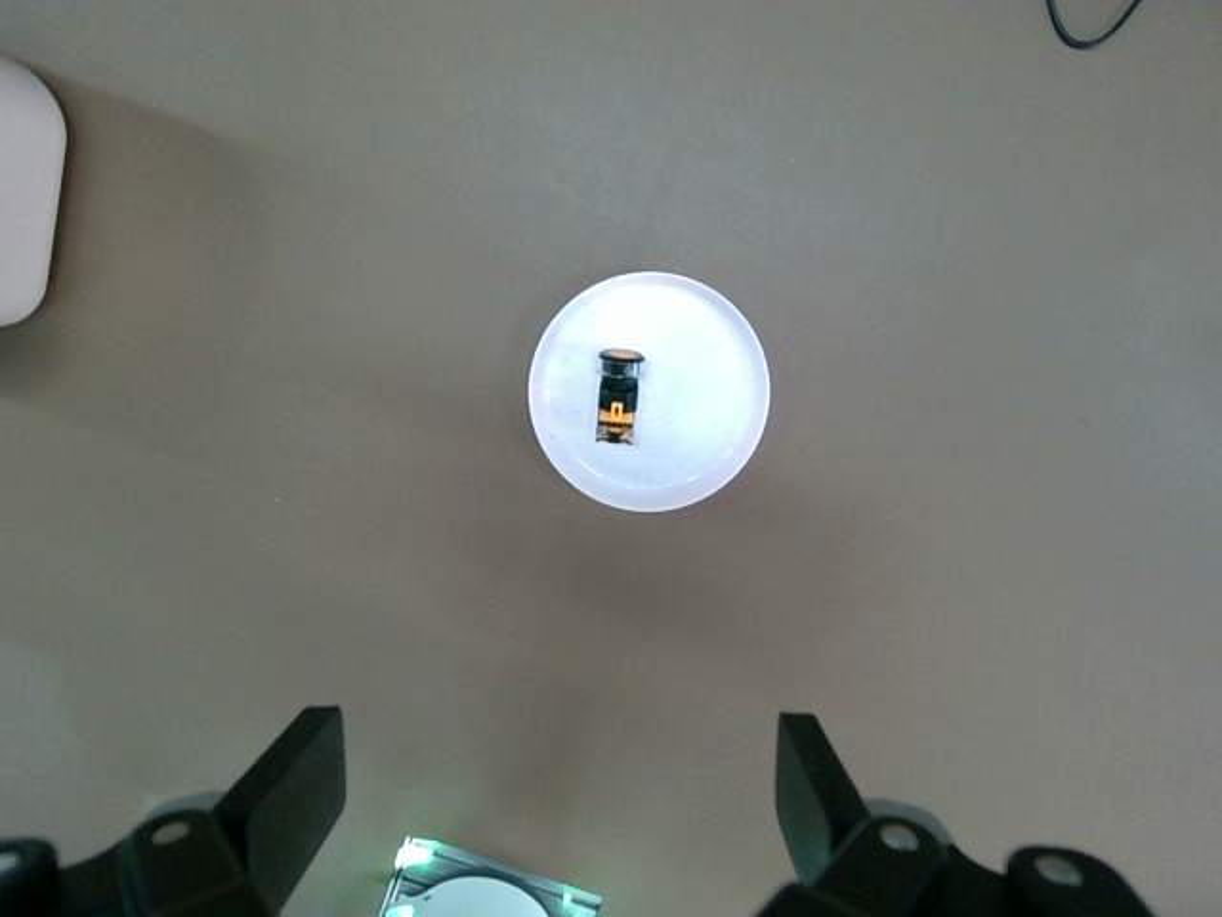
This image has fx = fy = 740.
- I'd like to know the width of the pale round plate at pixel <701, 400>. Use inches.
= 7.3
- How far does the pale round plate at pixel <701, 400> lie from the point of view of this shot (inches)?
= 23.0
